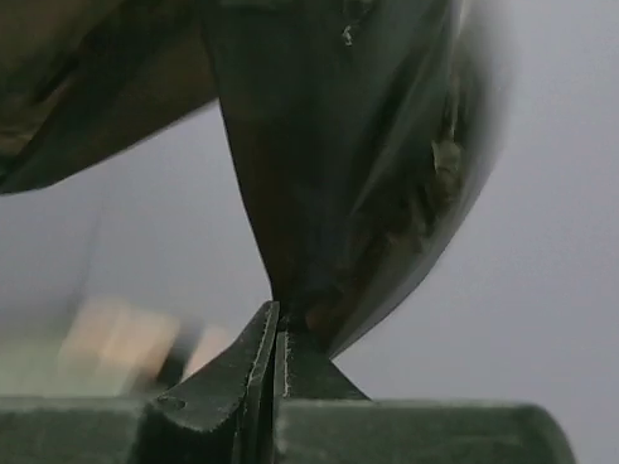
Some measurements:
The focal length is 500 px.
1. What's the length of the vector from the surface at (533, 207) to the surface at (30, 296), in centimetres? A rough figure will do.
91 centimetres
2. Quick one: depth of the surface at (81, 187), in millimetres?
937 millimetres
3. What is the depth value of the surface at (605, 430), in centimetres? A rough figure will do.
54 centimetres
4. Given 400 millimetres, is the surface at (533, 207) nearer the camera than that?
nope
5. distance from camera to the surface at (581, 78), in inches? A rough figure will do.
21 inches
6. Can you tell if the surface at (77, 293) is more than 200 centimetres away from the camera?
nope
